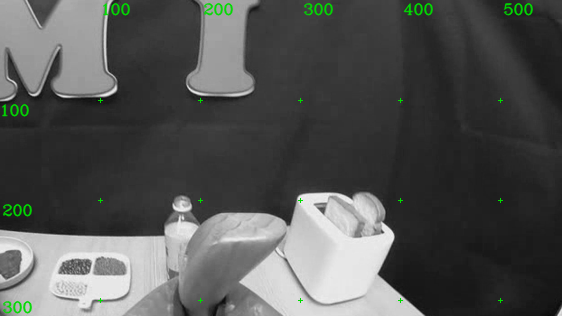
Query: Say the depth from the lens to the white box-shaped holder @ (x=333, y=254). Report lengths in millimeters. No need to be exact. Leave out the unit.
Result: 436
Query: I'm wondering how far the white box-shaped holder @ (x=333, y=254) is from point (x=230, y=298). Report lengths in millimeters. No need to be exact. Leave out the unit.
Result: 354
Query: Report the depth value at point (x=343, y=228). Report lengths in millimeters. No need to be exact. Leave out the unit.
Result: 467
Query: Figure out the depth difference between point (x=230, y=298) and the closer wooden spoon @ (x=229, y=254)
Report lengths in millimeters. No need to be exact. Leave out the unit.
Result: 22
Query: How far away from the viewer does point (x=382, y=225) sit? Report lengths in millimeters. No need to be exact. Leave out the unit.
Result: 470
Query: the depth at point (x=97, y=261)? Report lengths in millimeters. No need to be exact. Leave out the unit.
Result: 474
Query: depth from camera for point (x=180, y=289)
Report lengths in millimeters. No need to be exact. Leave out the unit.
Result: 102
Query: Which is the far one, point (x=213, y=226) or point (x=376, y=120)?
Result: point (x=376, y=120)
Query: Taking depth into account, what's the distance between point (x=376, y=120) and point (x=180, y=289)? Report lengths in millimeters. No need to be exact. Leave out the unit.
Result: 803
